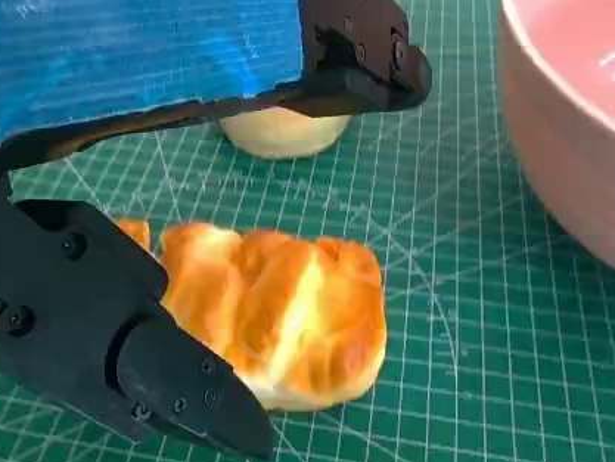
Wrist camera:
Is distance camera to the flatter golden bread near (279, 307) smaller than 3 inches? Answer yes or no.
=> No.
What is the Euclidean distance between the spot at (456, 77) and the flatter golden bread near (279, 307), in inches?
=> 8.0
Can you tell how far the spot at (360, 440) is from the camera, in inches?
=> 7.8
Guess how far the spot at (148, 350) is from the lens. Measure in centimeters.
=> 9.1
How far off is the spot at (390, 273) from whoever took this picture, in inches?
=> 9.4
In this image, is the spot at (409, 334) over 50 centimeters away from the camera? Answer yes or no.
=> No.
